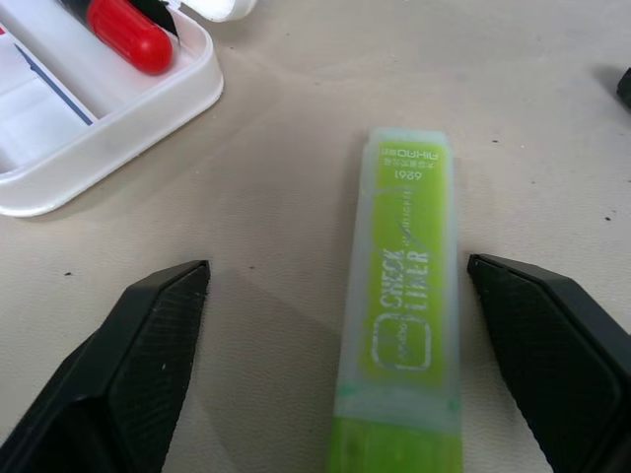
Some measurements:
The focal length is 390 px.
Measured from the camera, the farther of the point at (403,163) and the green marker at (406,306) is the point at (403,163).
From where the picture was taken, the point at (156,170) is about 12.1 centimeters away.
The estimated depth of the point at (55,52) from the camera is 14.7 centimeters.
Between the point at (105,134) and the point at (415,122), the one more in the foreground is the point at (105,134).
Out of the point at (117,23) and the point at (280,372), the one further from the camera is the point at (117,23).
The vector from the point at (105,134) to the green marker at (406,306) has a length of 9.3 centimeters.
